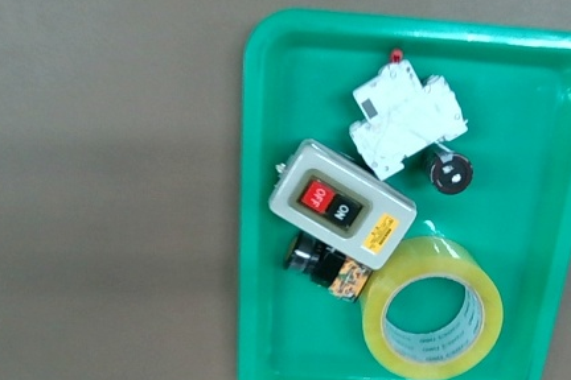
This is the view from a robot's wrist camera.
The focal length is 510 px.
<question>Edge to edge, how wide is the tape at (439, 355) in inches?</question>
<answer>4.3 inches.</answer>
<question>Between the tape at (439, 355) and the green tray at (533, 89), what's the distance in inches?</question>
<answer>8.8 inches.</answer>
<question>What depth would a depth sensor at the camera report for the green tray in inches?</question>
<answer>15.3 inches.</answer>
